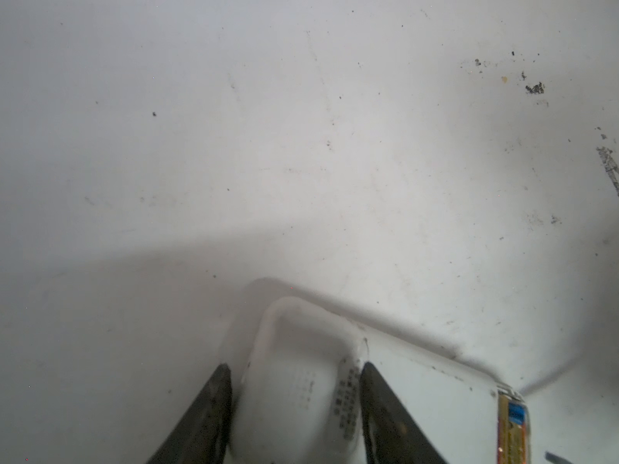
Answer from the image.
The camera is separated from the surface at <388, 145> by 6.0 inches.
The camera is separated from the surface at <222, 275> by 4.1 inches.
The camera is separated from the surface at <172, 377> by 3.6 inches.
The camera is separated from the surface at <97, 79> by 4.2 inches.
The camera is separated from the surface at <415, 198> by 5.8 inches.
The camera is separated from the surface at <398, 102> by 6.5 inches.
